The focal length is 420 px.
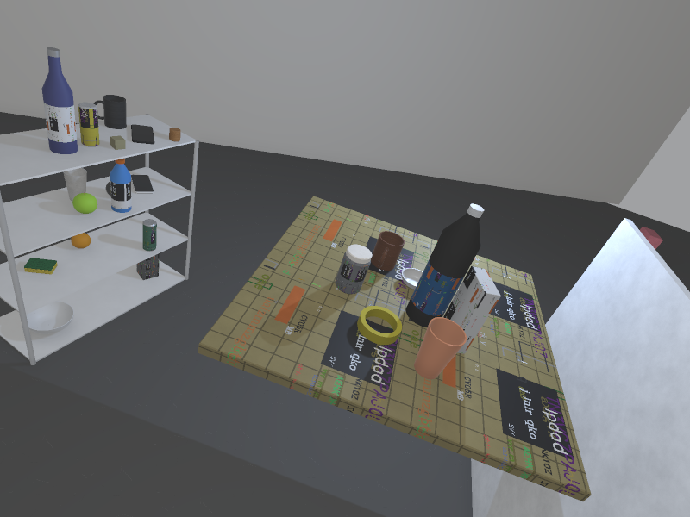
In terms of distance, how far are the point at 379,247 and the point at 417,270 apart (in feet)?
0.416

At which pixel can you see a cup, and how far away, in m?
[436,349], 0.817 m

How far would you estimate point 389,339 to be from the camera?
0.915 metres

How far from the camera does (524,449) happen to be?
2.603 ft

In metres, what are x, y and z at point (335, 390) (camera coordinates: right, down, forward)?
(-0.017, 0.248, 0.785)

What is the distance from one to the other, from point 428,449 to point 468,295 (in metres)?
0.994

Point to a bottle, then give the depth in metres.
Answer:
(446, 268), 0.913 metres

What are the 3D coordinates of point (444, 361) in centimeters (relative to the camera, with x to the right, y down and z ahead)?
(19.8, 20.5, 83.4)

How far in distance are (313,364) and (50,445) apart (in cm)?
104.8

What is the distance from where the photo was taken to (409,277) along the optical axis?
1156 millimetres

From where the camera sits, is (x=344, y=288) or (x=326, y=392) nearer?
(x=326, y=392)

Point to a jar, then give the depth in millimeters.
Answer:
(354, 269), 982 millimeters

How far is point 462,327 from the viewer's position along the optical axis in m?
0.923

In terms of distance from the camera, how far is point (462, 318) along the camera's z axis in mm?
930

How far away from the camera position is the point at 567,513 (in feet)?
3.315

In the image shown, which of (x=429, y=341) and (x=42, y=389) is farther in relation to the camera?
(x=42, y=389)

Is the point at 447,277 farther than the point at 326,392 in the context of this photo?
Yes

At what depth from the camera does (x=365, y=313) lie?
0.952 meters

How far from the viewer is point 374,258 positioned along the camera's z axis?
45.58 inches

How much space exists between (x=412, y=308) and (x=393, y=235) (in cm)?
25.0
